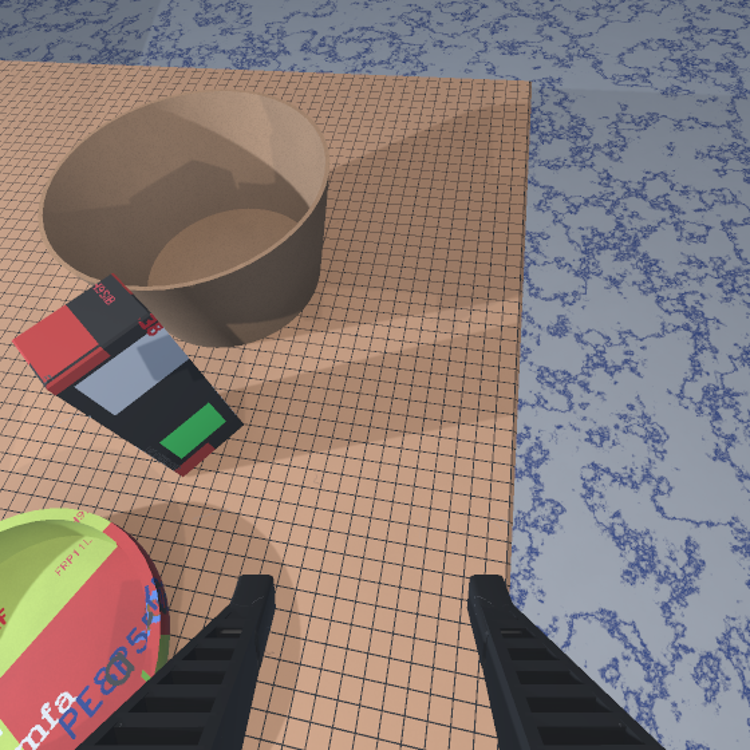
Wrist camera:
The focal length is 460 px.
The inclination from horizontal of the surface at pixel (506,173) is 0 deg.
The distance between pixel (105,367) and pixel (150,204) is 171 millimetres.
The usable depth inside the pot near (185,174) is 68 millimetres.
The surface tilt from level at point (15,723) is 0 deg.
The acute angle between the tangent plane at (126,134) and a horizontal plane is 78 deg.
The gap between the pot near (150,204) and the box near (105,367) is 13 millimetres.
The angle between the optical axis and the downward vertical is 28 deg.
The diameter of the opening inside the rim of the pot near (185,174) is 137 millimetres.
